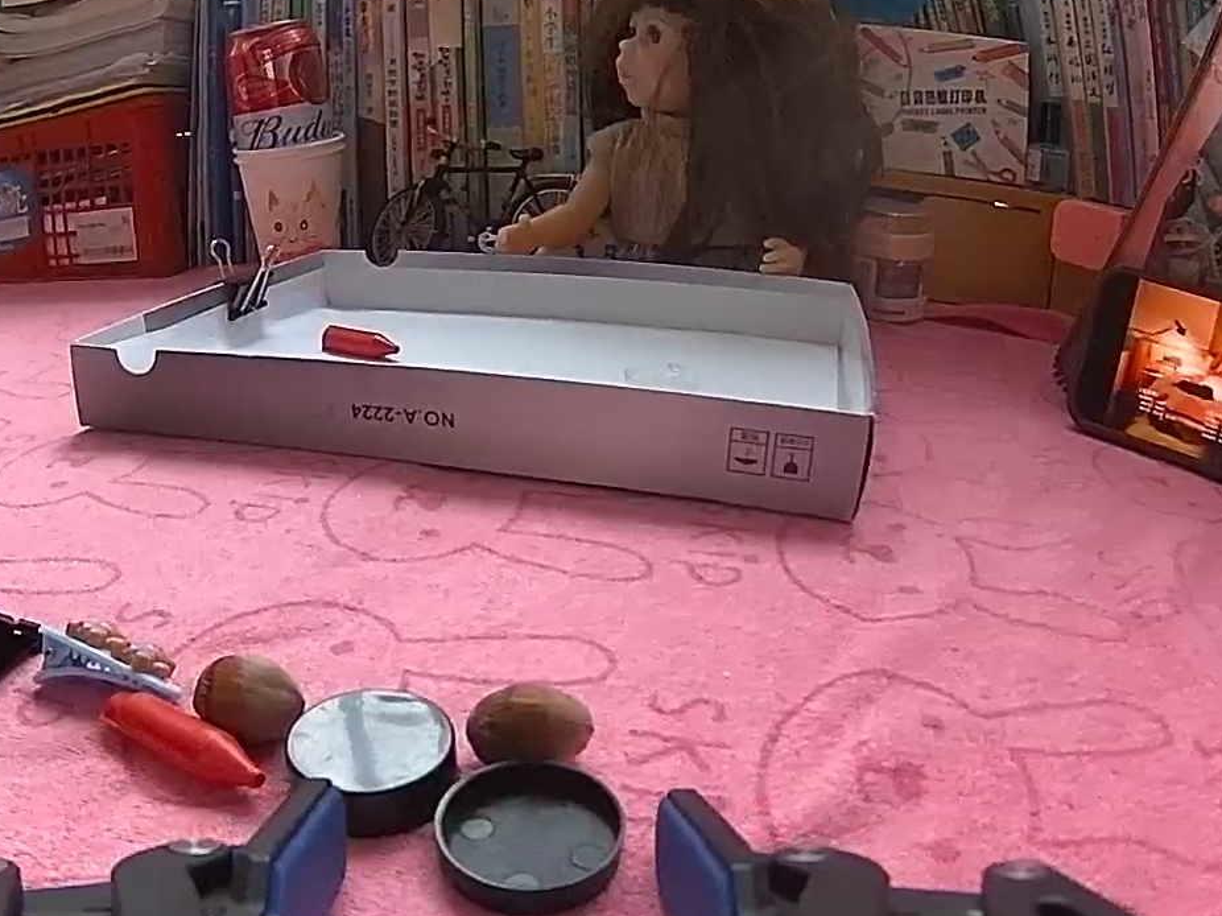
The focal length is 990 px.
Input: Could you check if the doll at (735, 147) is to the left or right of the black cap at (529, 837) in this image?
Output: right
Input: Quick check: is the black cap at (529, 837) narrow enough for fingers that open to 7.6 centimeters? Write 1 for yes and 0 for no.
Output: 1
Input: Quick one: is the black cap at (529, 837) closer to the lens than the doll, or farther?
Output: closer
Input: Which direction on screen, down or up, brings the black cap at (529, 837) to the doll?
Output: up
